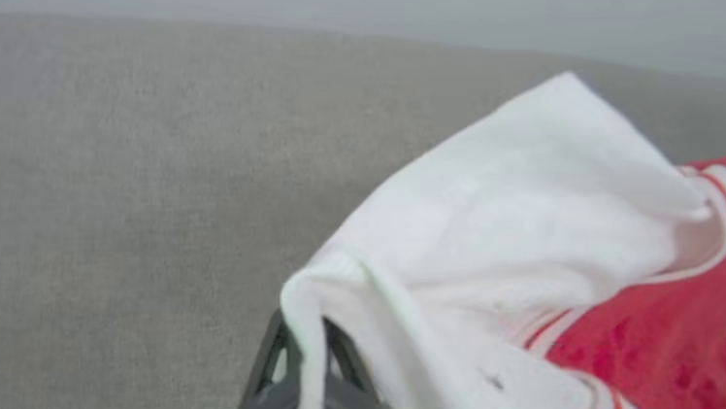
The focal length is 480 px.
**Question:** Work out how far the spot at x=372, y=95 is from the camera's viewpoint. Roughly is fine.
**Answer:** Somewhere near 35cm.

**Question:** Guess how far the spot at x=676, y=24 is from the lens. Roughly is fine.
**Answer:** Its depth is about 54cm.

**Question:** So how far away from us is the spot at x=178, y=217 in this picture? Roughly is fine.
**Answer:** The depth is 26cm.

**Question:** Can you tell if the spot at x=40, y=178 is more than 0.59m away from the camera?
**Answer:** No.

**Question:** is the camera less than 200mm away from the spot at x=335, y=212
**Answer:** No.

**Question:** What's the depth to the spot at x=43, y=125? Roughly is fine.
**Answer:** Around 28cm.

